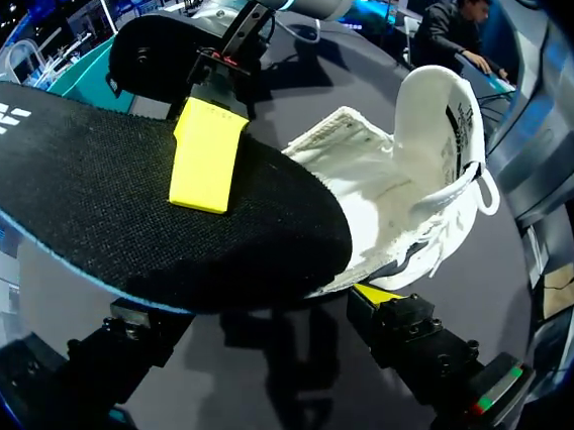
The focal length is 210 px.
Out of pixel (229, 124) and pixel (303, 216), closest to the camera is pixel (229, 124).
Measured from the camera, pixel (368, 108) is 28cm away.
The picture puts pixel (123, 85) at a depth of 10cm.
Pixel (345, 52) lies at roughly 36cm from the camera.
The vector from pixel (123, 85) to pixel (229, 124) has a length of 11cm.
The camera sees pixel (139, 149) at a depth of 6cm.
Pixel (303, 216) and pixel (104, 155) sit about 8cm from each other.
